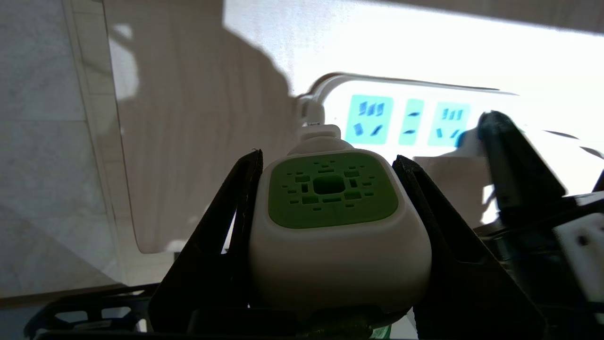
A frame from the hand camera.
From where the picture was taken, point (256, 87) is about 8.6in away.
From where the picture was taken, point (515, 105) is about 11.1in away.
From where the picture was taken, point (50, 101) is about 34.0in away.
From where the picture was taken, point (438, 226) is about 3.7in away.
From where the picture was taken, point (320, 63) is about 8.8in away.
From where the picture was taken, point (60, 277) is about 44.0in away.
